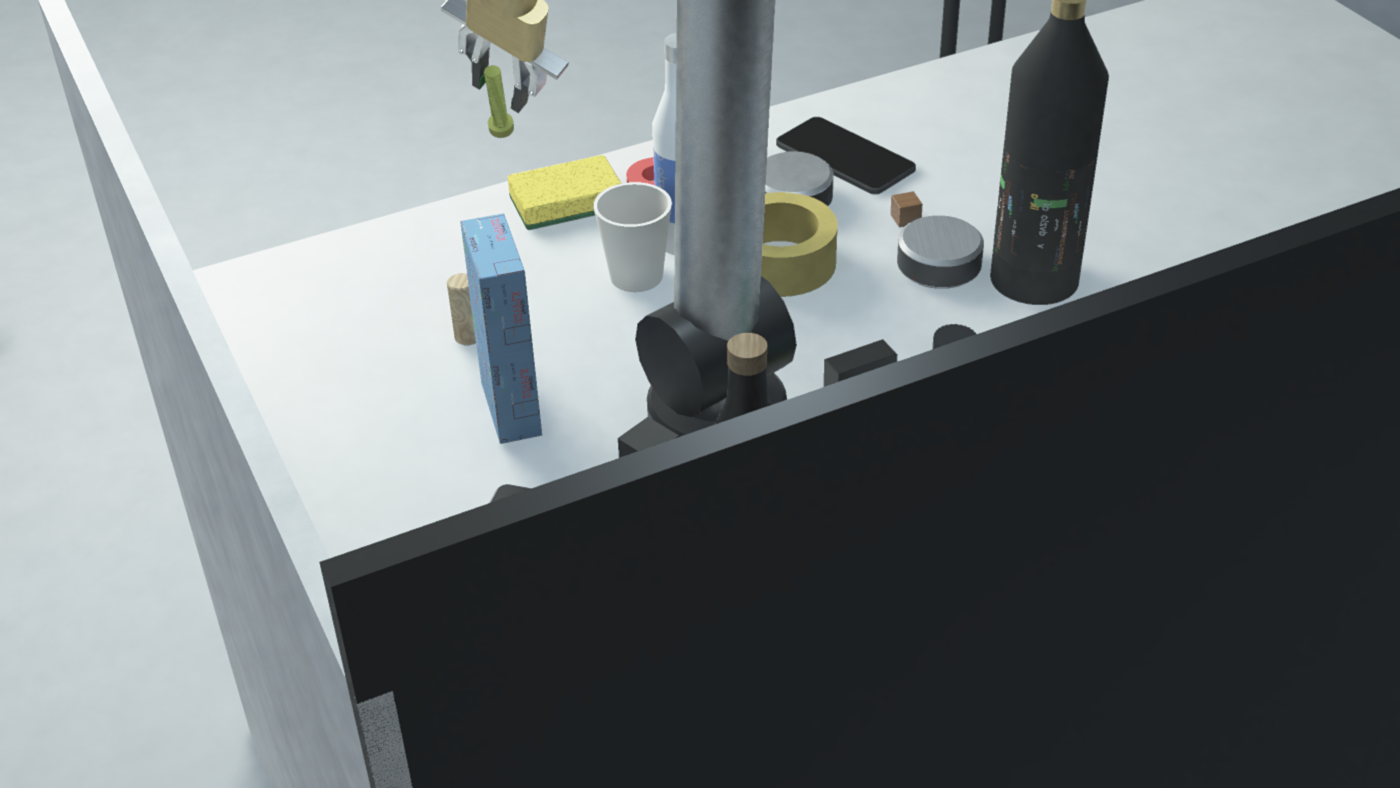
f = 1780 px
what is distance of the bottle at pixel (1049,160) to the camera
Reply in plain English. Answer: Approximately 1.63 m.
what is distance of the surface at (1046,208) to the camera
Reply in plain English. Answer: Approximately 1.67 m.
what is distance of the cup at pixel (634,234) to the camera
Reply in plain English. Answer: Approximately 1.71 m.
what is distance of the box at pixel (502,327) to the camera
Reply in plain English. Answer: Approximately 1.52 m.
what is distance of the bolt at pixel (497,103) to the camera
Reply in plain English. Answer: Approximately 1.69 m.
